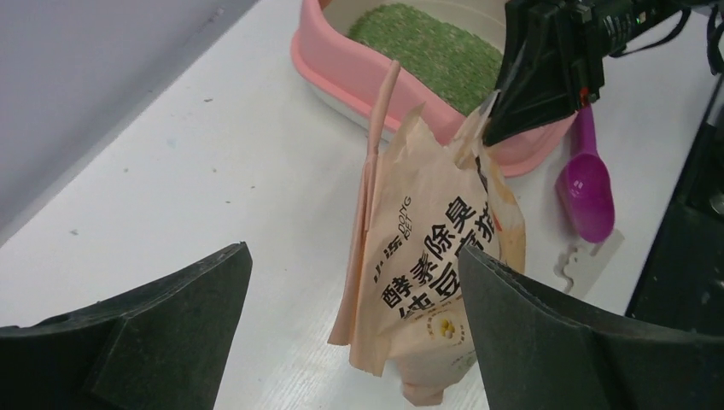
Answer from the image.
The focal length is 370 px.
[request] Is the bag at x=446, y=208 positioned less than 10 inches from the arm's fingertips? Write 1 for yes and 0 for no.
[reply] 1
